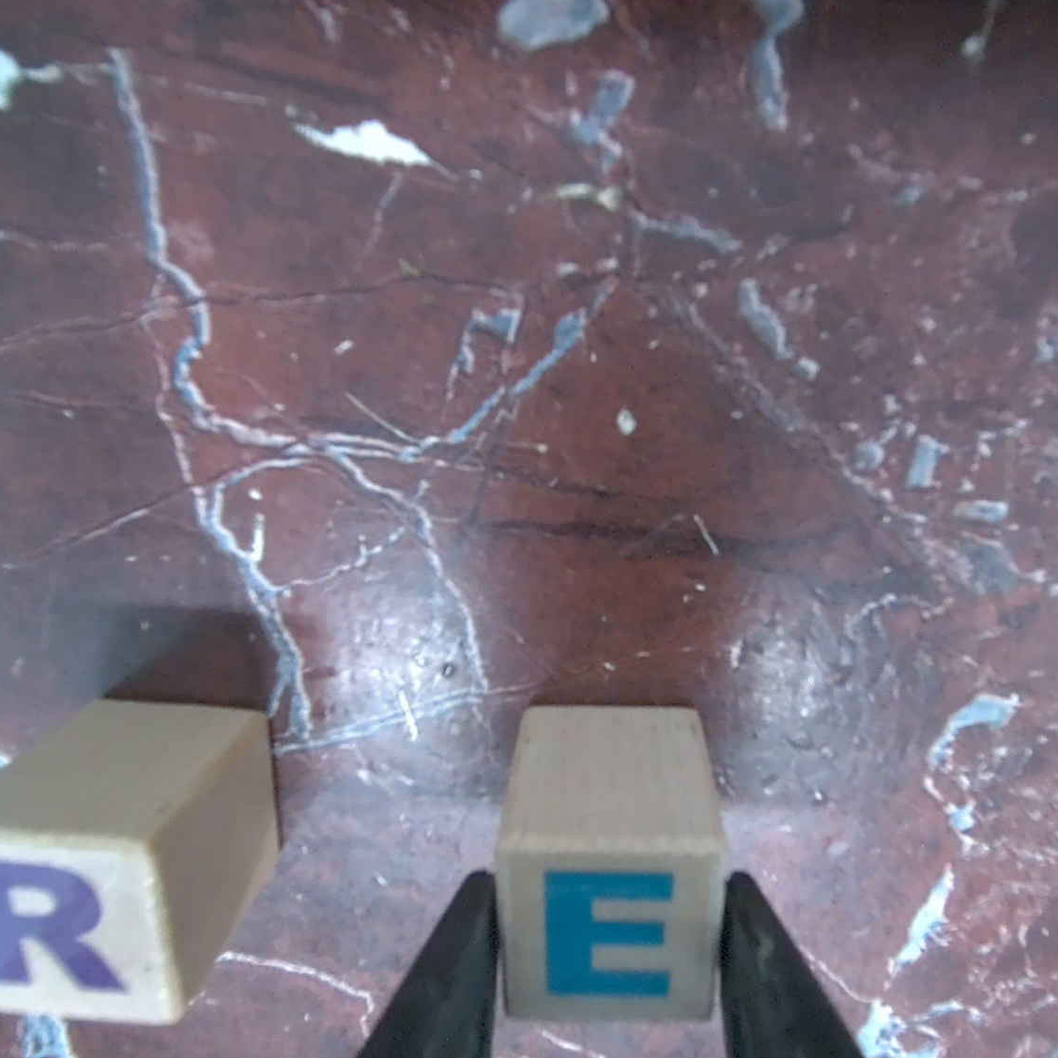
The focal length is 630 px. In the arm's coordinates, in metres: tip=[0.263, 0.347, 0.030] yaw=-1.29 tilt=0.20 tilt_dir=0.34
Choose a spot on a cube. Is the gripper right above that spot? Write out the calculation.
Cube: at (103, 856)
Spot straight below the gripper: (610, 904)
Offset right in the image ~ -0.064 m
Offset up in the image ~ 0.016 m
Image right, in the arm's axes = (cos(yaw), sin(yaw)) = (cos(-1.29), sin(-1.29)) = (0.277, -0.961)
Image up, in the arm's axes = (-sin(yaw), cos(yaw)) = (0.961, 0.277)
Move = offset right * image right + offset up * image up = -0.064 * (0.277, -0.961) + 0.016 * (0.961, 0.277) = (-0.002, 0.066) m
Target = tip + move = (0.263, 0.347) + (-0.002, 0.066) = (0.261, 0.413) m
Distance to move = sqrt((-0.002)**2 + 0.066**2) = 0.066 m
Lined up (within 0.02 m)? 0.066 >= 0.02, so no
